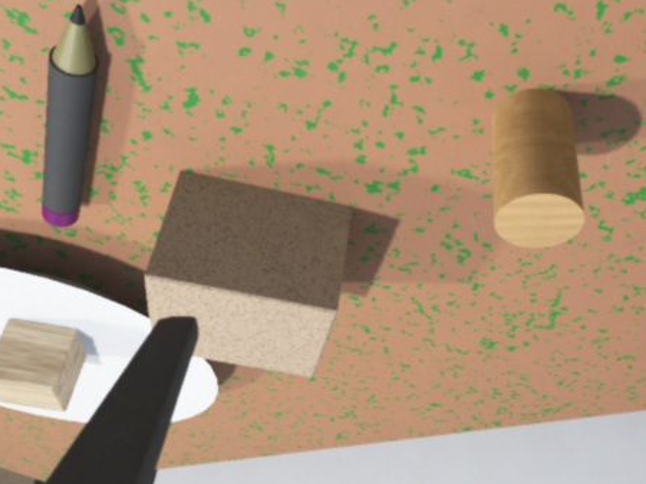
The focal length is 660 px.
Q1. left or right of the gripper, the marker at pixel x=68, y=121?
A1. Left.

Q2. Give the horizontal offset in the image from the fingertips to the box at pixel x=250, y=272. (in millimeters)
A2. Left: 57 millimeters.

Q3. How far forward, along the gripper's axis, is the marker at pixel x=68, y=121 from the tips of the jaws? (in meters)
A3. Around 0.141 meters.

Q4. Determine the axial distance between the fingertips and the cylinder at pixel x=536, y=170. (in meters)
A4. Around 0.103 meters.

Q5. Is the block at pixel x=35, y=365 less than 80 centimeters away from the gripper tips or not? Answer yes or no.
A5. Yes.

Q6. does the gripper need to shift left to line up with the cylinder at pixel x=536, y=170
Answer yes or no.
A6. No.

